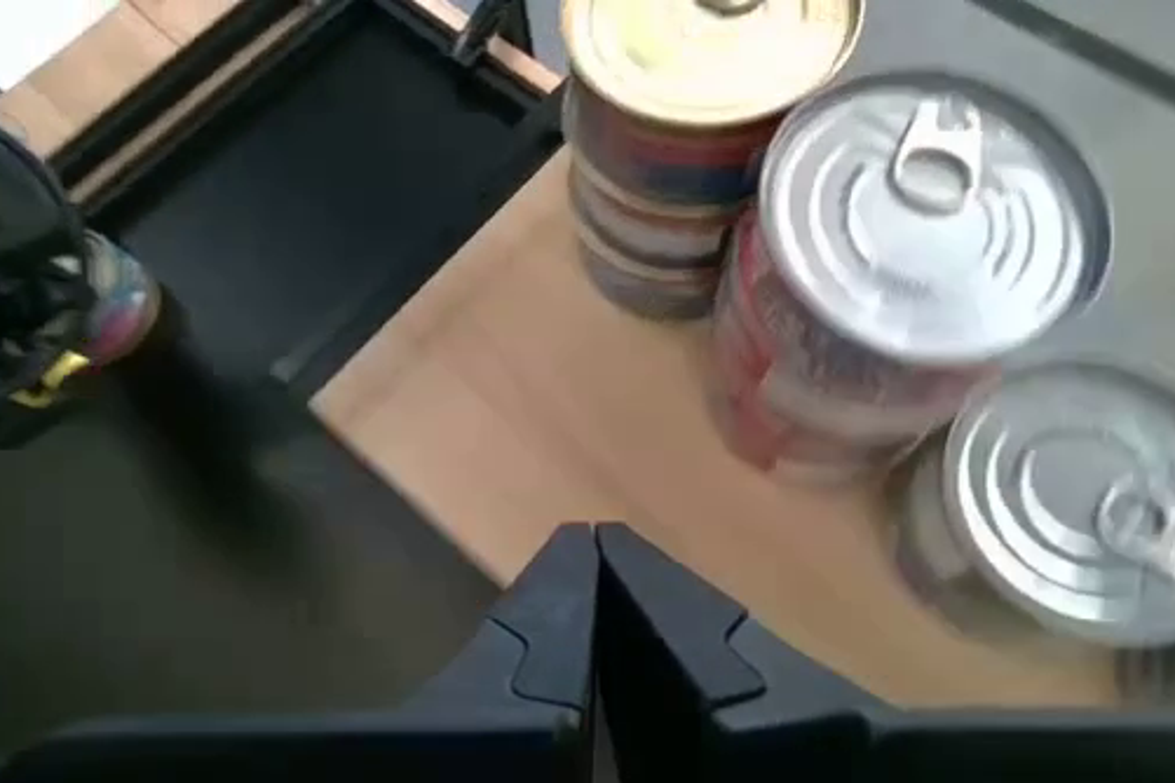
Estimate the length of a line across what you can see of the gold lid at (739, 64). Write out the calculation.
True size: about 7.3 cm
Endpoints: (573, 64), (840, 64)
Size in the image = 840 - 573 = 267 px
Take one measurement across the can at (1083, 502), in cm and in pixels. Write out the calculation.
True size: about 8.4 cm
Endpoints: (1070, 637), (1098, 364)
Size in the image = sqrt((1098 - 1070)^2 + (637 - 364)^2) = 274 px
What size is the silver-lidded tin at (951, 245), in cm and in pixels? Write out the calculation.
True size: about 8.0 cm
Endpoints: (845, 85), (1019, 346)
Size in the image = sqrt((1019 - 845)^2 + (346 - 85)^2) = 314 px
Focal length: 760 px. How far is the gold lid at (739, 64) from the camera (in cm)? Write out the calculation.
Depth = focal length * true size / size in the image = 760 * 7.3 / 267 = 20.8 cm
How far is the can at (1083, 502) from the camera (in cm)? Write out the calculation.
Depth = focal length * true size / size in the image = 760 * 8.4 / 274 = 23.3 cm
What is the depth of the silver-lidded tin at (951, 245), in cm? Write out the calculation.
Depth = focal length * true size / size in the image = 760 * 8.0 / 314 = 19.4 cm
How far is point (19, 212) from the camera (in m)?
0.360
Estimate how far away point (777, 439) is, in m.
0.255
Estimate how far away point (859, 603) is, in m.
0.286
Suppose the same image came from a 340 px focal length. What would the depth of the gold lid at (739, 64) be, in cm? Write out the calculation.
Depth = focal length * true size / size in the image = 340 * 7.3 / 267 = 9.3 cm
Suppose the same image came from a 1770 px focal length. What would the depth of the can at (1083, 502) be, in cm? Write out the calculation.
Depth = focal length * true size / size in the image = 1770 * 8.4 / 274 = 54.3 cm
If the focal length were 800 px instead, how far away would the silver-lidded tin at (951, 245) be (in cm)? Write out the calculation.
Depth = focal length * true size / size in the image = 800 * 8.0 / 314 = 20.4 cm
